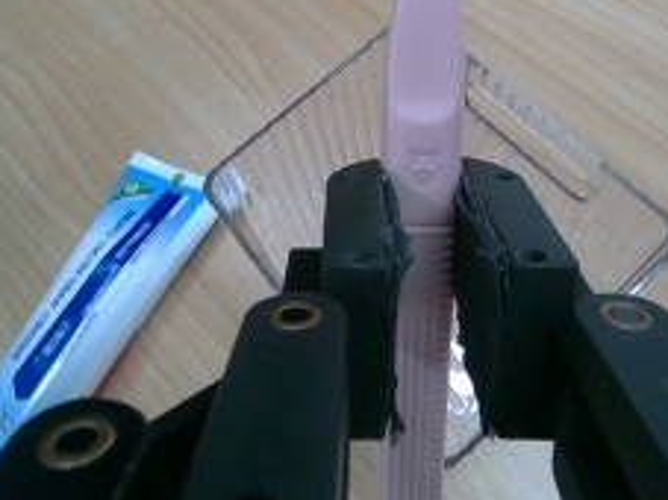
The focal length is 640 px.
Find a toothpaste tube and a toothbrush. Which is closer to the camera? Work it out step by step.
Toothpaste tube: at (154, 219), depth ≈ 29.2 cm
Toothbrush: at (422, 139), depth ≈ 9.6 cm
Comparison: 9.6 < 29.2
Closer: toothbrush
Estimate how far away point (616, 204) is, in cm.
18.1
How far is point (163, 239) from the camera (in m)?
0.28
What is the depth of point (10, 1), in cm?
39.9
